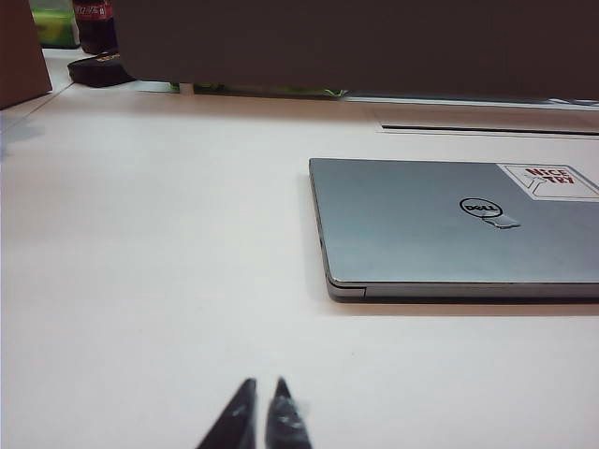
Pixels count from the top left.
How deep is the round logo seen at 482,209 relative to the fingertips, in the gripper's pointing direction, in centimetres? 31.1 cm more.
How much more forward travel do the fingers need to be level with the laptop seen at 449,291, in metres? 0.195 m.
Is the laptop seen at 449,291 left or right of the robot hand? The laptop seen at 449,291? right.
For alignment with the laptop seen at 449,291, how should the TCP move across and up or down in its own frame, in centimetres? The sideways and vertical offset from the gripper's axis to the laptop seen at 449,291 is 11.5 cm to the right and 12.1 cm down.
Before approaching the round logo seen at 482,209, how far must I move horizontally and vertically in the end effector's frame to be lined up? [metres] The gripper should go 0.178 m to the right and 0.109 m down.
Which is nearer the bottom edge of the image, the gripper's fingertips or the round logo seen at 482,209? The gripper's fingertips are closer to the bottom edge than the round logo seen at 482,209.
